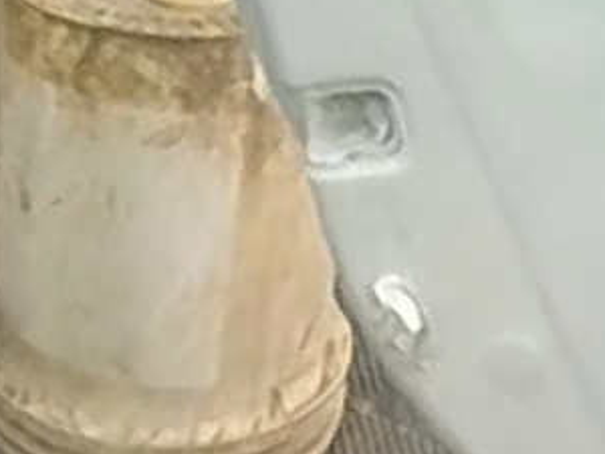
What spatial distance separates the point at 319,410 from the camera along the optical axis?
159.4 centimetres

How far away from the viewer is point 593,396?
0.441 metres

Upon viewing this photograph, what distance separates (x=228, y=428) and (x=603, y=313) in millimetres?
1105

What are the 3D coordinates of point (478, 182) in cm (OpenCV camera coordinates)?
(4.6, -1.2, 41.4)

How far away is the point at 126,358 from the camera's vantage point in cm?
149.7

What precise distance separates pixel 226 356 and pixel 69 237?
0.618 ft

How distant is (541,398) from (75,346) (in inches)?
43.74

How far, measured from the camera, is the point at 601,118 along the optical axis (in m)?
0.395

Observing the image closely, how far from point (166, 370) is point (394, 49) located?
1.094 m

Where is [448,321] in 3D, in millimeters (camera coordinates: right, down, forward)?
(41, 27, 441)

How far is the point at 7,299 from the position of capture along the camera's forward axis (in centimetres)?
152.0

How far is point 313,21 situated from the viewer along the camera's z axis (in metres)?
0.409

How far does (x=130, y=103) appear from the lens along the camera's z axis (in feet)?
4.429

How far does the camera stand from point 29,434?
1522 millimetres

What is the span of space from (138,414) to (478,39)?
113.2 cm

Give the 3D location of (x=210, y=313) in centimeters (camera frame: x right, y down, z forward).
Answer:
(-8.7, 8.2, 146.9)

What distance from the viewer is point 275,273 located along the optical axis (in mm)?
1450

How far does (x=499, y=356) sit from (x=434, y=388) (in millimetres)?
21
